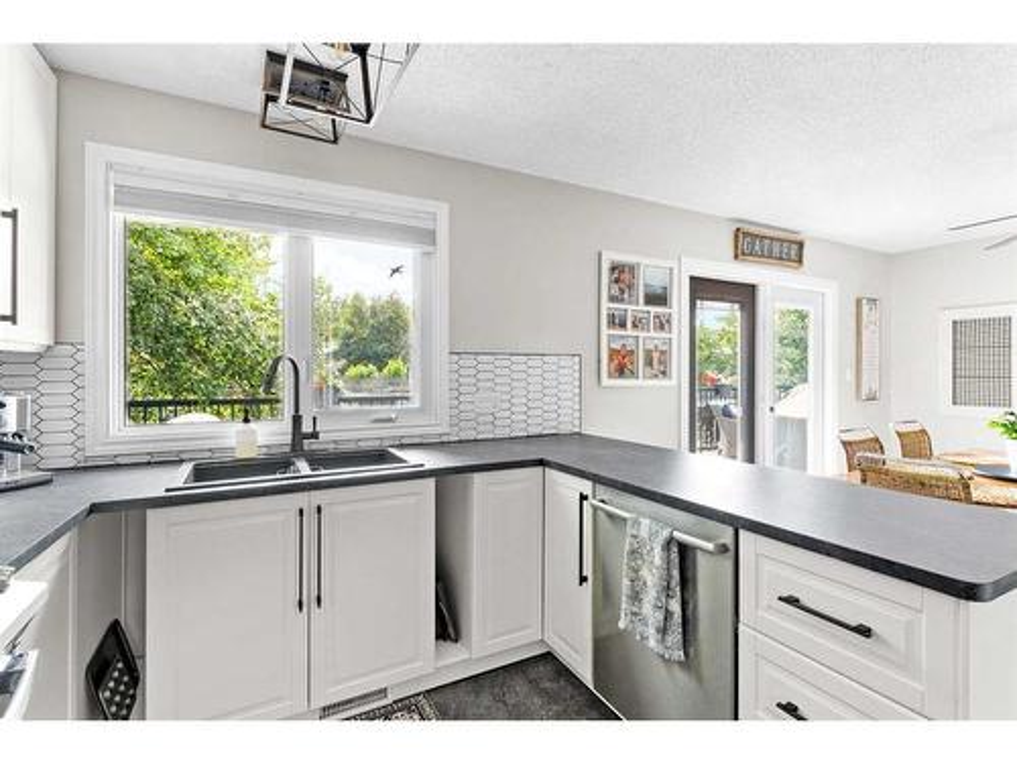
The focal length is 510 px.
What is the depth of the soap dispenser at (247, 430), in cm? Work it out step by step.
Edges: (246, 409), (246, 457)
True size ≈ 19.4 cm
Size in pixels = 457 - 409 = 48 px
Distance from the camera = focal length · true size / size in pixels = 510 · 19.4 / 48 = 206.1 cm
